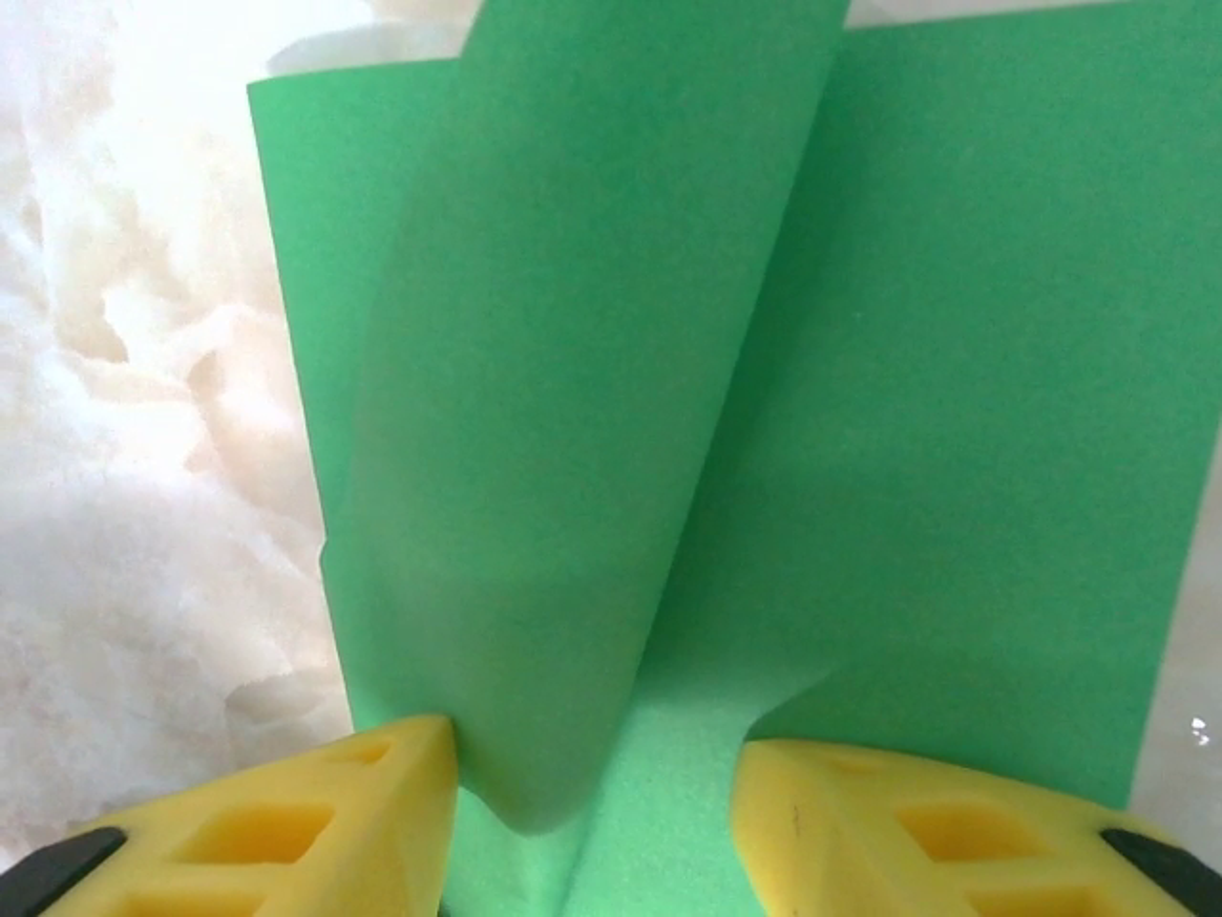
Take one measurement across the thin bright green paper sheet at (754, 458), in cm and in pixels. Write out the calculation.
True span: about 9.0 cm
Edges: (316, 458), (1207, 458)
Span in the image = 1207 - 316 = 891 px
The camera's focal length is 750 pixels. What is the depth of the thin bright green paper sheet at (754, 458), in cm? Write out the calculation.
Depth = focal length * true span / span in the image = 750 * 9.0 / 891 = 7.6 cm
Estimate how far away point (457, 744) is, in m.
0.091
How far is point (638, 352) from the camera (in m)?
0.070
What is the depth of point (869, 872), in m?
0.060
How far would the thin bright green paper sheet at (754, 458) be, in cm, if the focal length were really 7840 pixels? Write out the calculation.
Depth = focal length * true span / span in the image = 7840 * 9.0 / 891 = 79.2 cm
